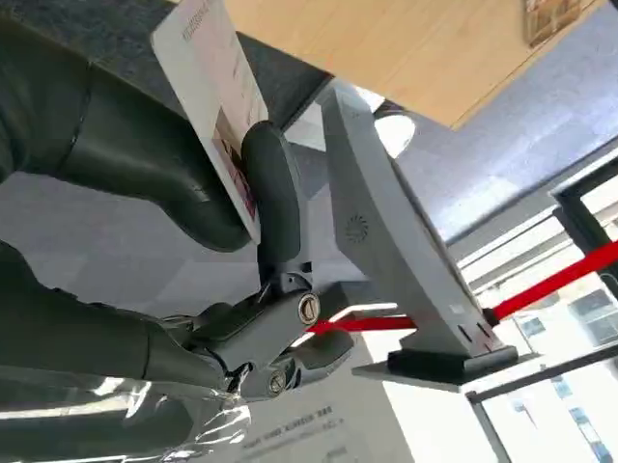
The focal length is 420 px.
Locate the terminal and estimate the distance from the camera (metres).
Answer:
(381, 222), 1.311 metres

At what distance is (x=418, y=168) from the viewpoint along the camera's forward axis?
238.3 centimetres

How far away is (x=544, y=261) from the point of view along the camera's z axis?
3544mm

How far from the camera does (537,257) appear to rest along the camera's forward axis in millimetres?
3567

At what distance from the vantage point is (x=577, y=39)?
1848 mm

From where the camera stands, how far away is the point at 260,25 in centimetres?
33.6

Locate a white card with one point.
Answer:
(219, 92)

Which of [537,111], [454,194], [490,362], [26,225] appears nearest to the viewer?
[490,362]

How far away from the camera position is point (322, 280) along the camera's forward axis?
3.41 metres

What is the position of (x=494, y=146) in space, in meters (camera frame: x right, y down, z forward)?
(1.055, -0.488, 2.459)

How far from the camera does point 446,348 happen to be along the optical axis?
43.08 inches

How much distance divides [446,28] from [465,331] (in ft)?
2.95

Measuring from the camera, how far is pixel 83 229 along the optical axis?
5.789 ft

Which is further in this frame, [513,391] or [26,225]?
[513,391]

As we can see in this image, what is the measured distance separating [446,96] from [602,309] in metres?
3.28

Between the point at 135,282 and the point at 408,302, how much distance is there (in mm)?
1676

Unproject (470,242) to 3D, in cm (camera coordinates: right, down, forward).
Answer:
(137.9, 9.7, 368.3)

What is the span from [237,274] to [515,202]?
2259 mm

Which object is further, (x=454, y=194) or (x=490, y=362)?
(x=454, y=194)
